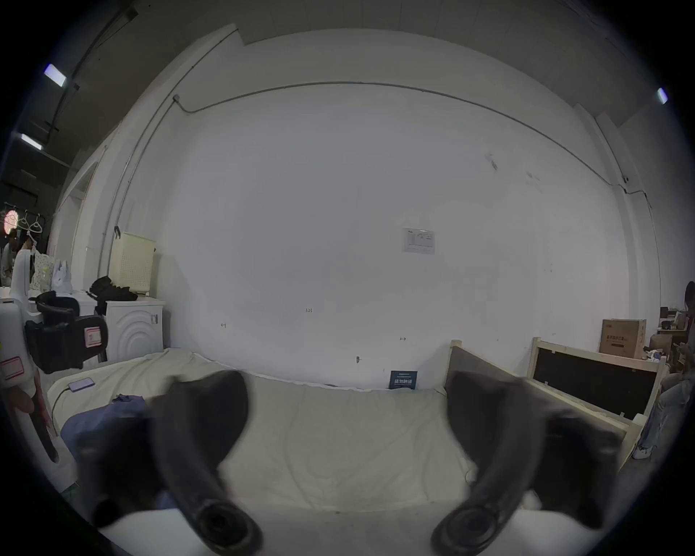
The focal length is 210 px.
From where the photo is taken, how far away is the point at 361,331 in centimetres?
126.7

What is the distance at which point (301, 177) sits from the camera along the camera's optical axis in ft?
4.51

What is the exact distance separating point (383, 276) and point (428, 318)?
40.9 centimetres

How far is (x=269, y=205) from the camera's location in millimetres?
1365

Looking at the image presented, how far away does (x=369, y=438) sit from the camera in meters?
0.66

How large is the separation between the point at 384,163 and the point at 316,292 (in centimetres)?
105.8

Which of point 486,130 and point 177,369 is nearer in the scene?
point 177,369

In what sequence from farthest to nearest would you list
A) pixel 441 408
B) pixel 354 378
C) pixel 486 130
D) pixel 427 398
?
pixel 486 130 > pixel 354 378 > pixel 427 398 > pixel 441 408

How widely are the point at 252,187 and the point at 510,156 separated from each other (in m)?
2.36

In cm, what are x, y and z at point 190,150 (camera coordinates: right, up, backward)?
(-165.3, 135.5, -147.2)

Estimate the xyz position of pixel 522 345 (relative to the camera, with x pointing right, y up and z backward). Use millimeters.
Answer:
(1391, -533, -1191)

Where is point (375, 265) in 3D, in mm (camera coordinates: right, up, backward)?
(178, 85, -1301)

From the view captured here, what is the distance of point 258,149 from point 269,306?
1299 mm

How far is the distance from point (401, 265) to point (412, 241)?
0.599ft

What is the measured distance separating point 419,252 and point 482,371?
0.82m

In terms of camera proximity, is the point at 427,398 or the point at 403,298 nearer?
the point at 427,398

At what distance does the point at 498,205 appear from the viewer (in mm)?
1306

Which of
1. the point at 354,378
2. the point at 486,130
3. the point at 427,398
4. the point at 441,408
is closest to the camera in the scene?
the point at 441,408

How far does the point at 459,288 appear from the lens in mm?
1265

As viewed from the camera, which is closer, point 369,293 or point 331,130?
point 369,293

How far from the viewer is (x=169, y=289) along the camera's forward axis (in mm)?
1358

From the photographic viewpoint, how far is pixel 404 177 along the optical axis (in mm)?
1348

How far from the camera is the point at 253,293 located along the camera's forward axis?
4.316ft
